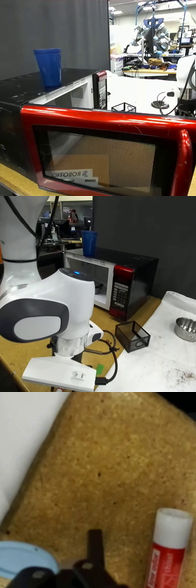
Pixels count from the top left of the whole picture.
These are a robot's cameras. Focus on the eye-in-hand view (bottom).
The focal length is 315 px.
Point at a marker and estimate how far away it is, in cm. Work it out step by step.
Position in the image: (169, 565)
Edge pixels: (149, 560), (181, 565)
Apparent size = sqrt((181 - 149)^2 + (565 - 560)^2) = 32 px
Actual size: about 1.5 cm
Distance from the camera = focal length * actual size / apparent size = 315 * 1.5 / 32 = 14.8 cm
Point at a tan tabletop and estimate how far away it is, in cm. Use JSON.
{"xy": [122, 453], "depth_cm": 14.9}
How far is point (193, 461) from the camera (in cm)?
15.4
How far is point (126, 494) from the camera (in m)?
0.155
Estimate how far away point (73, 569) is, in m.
0.123
